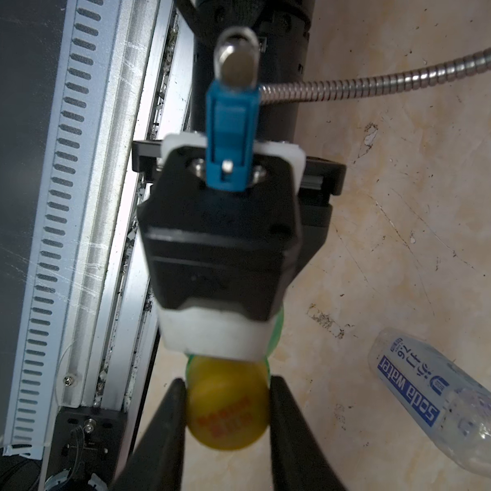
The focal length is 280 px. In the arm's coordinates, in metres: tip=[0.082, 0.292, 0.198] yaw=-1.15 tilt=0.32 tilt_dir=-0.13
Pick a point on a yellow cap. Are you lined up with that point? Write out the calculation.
Yellow cap: pixel (227, 384)
Spot straight below the gripper: (230, 398)
Offset right in the picture ≈ -0.003 m
Offset up in the picture ≈ 0.012 m
Picture right, in the arm's axes = (cos(yaw), sin(yaw)) = (cos(-1.15), sin(-1.15)) = (0.408, -0.913)
Picture up, in the arm's axes = (-sin(yaw), cos(yaw)) = (0.913, 0.408)
Move = offset right · picture right + offset up · picture up = -0.003 · (0.408, -0.913) + 0.012 · (0.913, 0.408) = (0.010, 0.008) m
Goal = tip + move = (0.082, 0.292) + (0.010, 0.008) = (0.092, 0.300) m
Distance to move = √(0.010² + 0.008²) = 0.013 m
Lined up (within 0.02 m)? 0.013 < 0.02, so yes
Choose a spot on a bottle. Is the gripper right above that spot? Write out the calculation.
Bottle: pixel (469, 423)
Spot straight below the gripper: (230, 398)
Offset right in the picture ≈ 0.204 m
Offset up in the picture ≈ -0.103 m
Picture right, in the arm's axes = (cos(yaw), sin(yaw)) = (cos(-1.15), sin(-1.15)) = (0.408, -0.913)
Picture up, in the arm's axes = (-sin(yaw), cos(yaw)) = (0.913, 0.408)
Move = offset right · picture right + offset up · picture up = 0.204 · (0.408, -0.913) + (-0.103) · (0.913, 0.408) = (-0.011, -0.228) m
Goal = tip + move = (0.082, 0.292) + (-0.011, -0.228) = (0.071, 0.064) m
Distance to move = √((-0.011)² + (-0.228)²) = 0.228 m
Lined up (within 0.02 m)? 0.228 ≥ 0.02, so no
